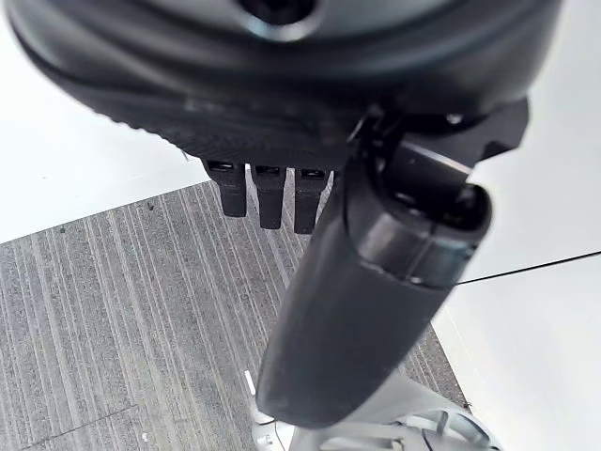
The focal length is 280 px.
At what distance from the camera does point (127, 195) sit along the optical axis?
644mm

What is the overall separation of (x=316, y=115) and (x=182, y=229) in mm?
700

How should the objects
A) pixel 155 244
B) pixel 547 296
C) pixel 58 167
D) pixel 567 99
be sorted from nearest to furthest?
pixel 567 99, pixel 547 296, pixel 58 167, pixel 155 244

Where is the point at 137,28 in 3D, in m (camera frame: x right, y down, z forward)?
(-0.025, -0.029, 0.040)

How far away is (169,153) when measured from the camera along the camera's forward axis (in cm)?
56.5

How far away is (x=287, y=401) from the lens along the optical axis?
3.15 inches

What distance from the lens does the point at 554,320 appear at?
1.195 feet

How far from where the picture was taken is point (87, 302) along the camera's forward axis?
0.635 meters

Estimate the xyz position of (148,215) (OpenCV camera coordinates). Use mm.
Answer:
(-395, -50, 683)

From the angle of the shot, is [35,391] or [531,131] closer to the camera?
[531,131]

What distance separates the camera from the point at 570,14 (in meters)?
0.227

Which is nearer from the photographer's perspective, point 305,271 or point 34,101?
point 305,271

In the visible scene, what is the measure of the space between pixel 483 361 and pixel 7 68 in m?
0.868

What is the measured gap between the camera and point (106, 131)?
458mm

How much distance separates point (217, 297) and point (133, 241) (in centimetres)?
24.1

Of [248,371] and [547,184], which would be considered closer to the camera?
[547,184]

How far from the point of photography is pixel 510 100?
49mm

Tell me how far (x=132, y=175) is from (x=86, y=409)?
1.615 feet

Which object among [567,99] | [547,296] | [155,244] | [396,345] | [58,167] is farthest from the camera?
[155,244]

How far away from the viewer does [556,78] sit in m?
0.257

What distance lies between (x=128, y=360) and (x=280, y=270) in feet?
1.224

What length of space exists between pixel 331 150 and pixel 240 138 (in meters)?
0.020

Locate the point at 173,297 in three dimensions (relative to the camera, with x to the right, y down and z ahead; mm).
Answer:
(-316, 137, 641)
